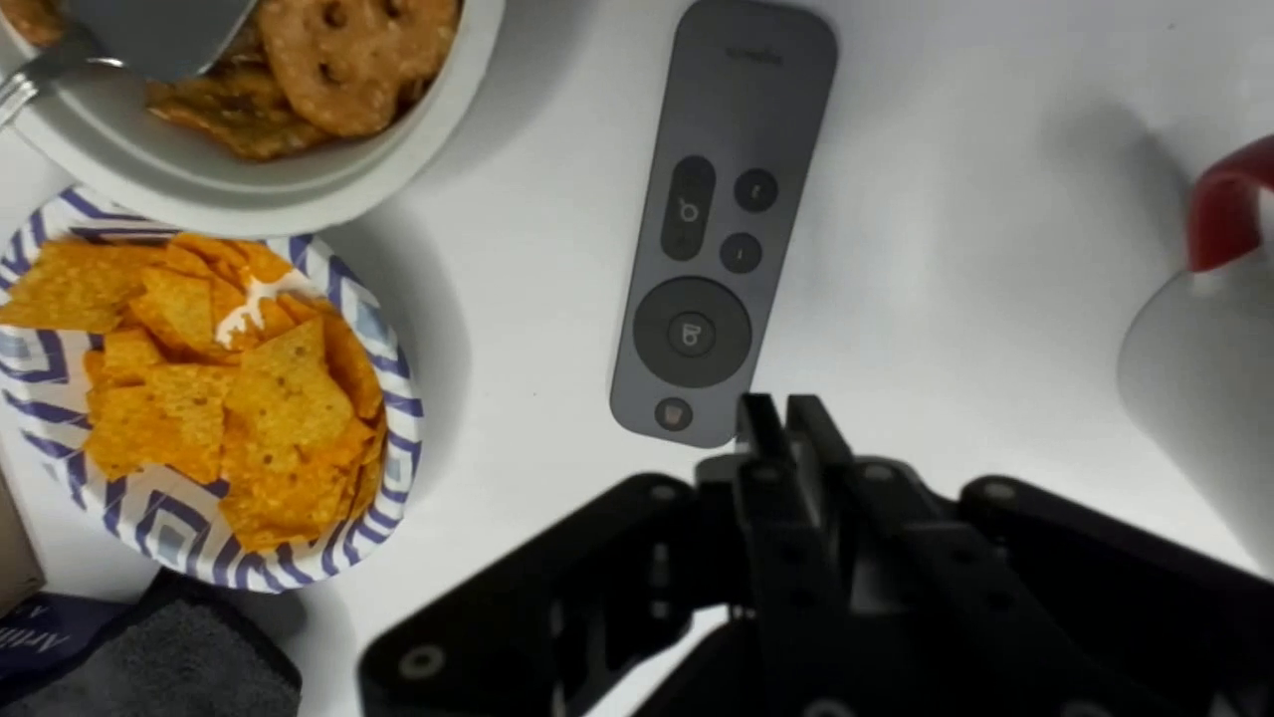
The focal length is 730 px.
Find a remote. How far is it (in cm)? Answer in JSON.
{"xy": [753, 48], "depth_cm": 20.8}
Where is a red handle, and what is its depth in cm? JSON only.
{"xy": [1222, 230], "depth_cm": 18.9}
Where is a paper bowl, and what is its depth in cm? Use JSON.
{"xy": [152, 509], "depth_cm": 27.3}
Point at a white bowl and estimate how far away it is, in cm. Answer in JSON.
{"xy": [143, 160], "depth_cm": 19.5}
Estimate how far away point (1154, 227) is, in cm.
21.6
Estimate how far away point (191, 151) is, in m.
0.20
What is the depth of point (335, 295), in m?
0.22
